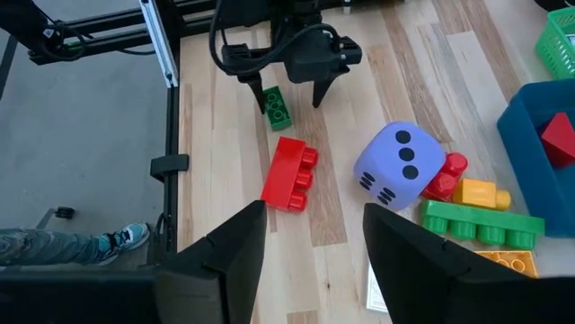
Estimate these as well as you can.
To drag a cursor across this photo from the green brick at (276,108) to the purple dice at (400,162), which way would you move the mouse, left or right? Answer: right
Which side edge of the image, right or left, would the white card at (375,302) reach first if pushed sideways along the shortest route out? Answer: right
If the photo were rotated 180 degrees, would the purple dice at (400,162) be to the left or right of the green brick at (276,108)? Answer: left
If you scatter-plot the objects' pixel coordinates on matplotlib's default y-up axes without inverting them, which of the purple dice at (400,162) or the white card at (375,302) is plotted higher? Answer: the white card
Cropping slivers off the image's lower edge, which object is lost sooner, the purple dice at (400,162) or the green brick at (276,108)? Answer: the purple dice
